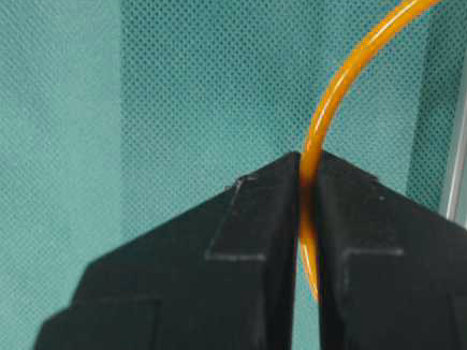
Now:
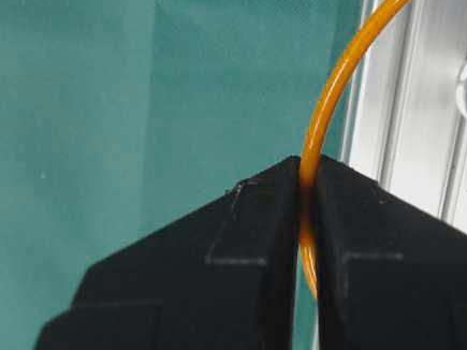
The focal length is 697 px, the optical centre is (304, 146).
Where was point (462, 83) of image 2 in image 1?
out of view
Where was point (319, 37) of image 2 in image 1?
out of view
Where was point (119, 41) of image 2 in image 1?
out of view
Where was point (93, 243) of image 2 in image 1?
[55, 118]
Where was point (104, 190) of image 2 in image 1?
[66, 22]
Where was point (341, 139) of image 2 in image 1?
out of view
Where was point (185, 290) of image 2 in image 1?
on the gripper
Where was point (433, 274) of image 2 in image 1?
on the gripper
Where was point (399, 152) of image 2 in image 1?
out of view
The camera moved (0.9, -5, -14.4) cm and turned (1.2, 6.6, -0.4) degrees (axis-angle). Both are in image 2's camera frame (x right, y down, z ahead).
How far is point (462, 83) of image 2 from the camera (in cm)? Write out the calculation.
In image 1: out of view, so can't triangulate
Depth ≈ 25.8 cm
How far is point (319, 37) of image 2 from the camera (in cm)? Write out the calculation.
In image 1: out of view, so can't triangulate
Depth ≈ 30.6 cm
